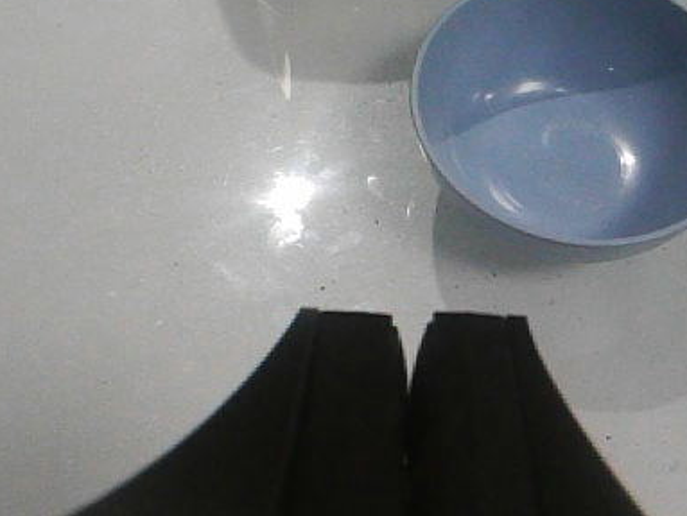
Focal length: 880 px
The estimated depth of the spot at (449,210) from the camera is 0.384 m.
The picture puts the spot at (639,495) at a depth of 0.328 m.
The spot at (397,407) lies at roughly 0.095 m from the camera.
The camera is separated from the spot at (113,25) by 0.441 m.
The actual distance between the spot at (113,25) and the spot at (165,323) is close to 0.165 m.
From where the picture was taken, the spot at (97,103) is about 0.419 m away.
